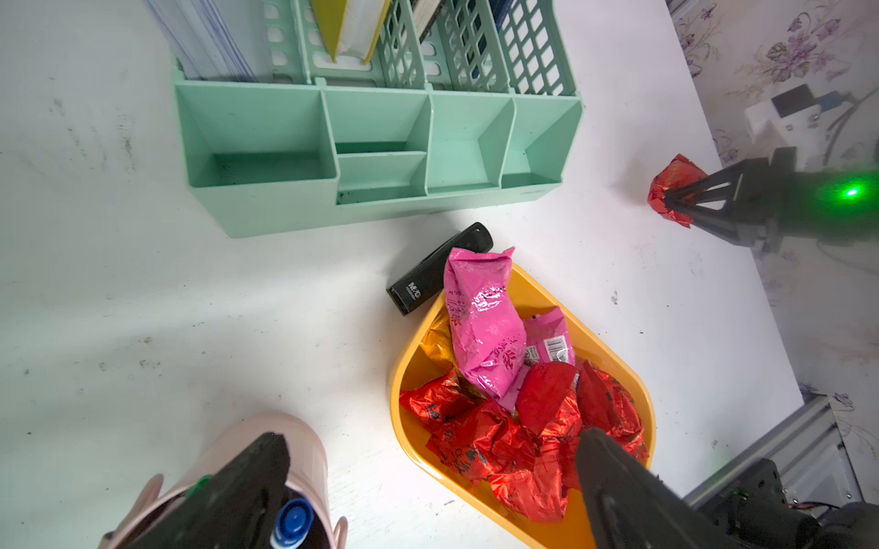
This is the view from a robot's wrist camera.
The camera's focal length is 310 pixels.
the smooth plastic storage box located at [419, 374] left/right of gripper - left
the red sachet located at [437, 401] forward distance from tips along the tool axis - 11 cm
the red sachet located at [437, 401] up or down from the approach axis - down
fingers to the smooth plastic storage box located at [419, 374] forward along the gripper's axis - 14 cm
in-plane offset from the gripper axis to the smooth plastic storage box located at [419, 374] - 1 cm to the left / 11 cm down
